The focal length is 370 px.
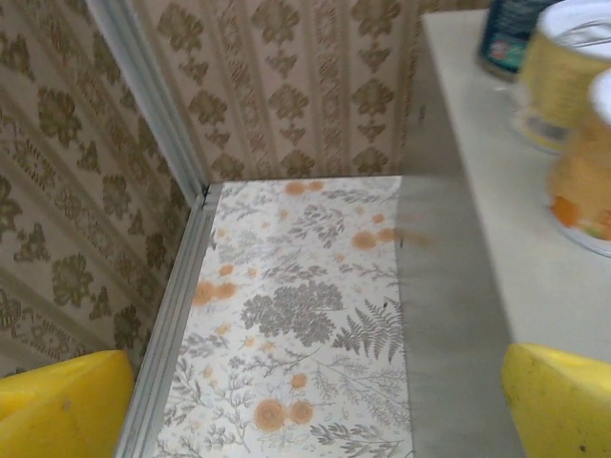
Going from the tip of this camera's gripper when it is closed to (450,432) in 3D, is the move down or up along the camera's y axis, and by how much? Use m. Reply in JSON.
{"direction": "down", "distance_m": 0.114}

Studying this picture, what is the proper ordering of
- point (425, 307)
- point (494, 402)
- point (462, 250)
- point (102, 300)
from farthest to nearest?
point (102, 300), point (425, 307), point (462, 250), point (494, 402)

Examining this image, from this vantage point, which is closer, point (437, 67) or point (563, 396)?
point (563, 396)

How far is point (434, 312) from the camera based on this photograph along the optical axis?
0.318 metres

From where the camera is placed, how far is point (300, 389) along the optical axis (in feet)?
1.610

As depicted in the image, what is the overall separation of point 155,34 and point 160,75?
64 millimetres

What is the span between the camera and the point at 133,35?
532 millimetres

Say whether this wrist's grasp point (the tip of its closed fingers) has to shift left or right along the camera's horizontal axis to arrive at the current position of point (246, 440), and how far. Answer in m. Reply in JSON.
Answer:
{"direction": "left", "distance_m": 0.079}

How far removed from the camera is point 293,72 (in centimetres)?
58.9

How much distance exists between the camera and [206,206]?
0.740 meters

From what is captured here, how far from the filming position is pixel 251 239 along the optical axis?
65.7 centimetres

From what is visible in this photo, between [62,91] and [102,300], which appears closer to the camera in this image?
[62,91]

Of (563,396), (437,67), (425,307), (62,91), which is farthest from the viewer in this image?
(62,91)

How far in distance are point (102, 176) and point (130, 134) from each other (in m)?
0.099

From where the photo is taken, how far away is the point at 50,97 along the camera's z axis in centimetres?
41.6

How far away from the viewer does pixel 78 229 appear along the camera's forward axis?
18.02 inches

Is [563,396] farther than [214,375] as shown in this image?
No

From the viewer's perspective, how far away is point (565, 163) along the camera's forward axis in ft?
0.603

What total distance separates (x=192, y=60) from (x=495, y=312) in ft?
1.874

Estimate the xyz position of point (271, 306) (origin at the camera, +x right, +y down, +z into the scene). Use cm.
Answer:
(-5.7, 11.8, 57.1)

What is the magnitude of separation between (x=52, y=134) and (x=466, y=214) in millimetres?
443

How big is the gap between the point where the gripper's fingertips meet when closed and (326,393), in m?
0.431

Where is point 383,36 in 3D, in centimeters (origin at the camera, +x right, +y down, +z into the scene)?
(10.9, -28.2, 53.9)

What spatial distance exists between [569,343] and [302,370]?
0.395 metres

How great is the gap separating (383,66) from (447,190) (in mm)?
375

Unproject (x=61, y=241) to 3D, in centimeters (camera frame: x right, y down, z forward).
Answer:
(-28.8, 1.4, 42.9)

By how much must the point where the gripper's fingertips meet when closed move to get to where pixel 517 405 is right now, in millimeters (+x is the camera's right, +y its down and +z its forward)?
(48, 7, -7)
